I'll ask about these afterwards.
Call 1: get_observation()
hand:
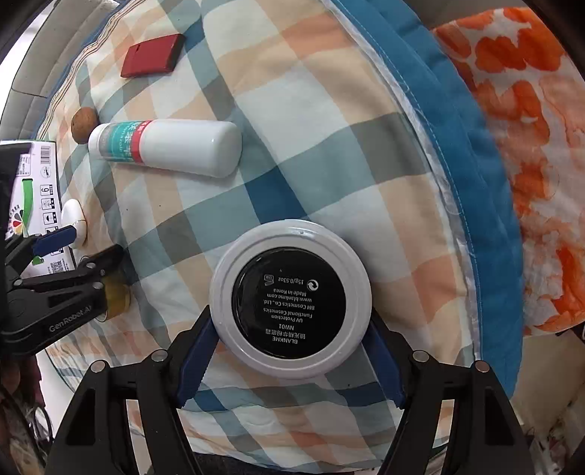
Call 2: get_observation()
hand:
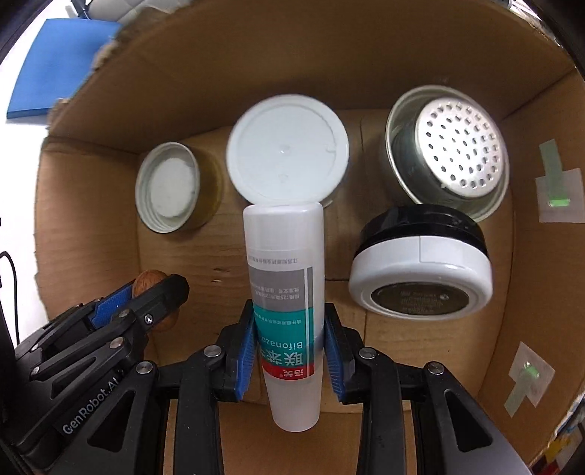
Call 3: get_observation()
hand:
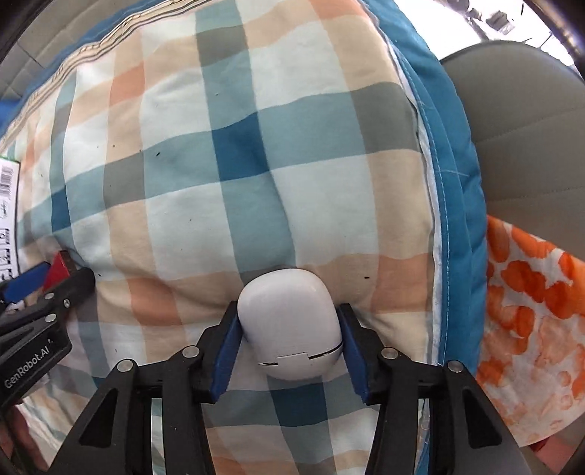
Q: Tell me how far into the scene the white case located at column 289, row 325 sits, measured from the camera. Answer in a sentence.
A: The distance from the camera to the white case located at column 289, row 325 is 9.1 cm.
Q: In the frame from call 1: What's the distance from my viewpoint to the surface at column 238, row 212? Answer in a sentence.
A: The camera sees the surface at column 238, row 212 at a depth of 13.2 cm.
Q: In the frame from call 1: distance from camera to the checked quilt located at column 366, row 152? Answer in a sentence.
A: The camera is separated from the checked quilt located at column 366, row 152 by 9.9 cm.
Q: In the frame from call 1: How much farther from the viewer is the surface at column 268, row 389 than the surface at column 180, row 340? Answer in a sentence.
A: From the camera, the surface at column 268, row 389 is more distant than the surface at column 180, row 340 by 7.7 cm.
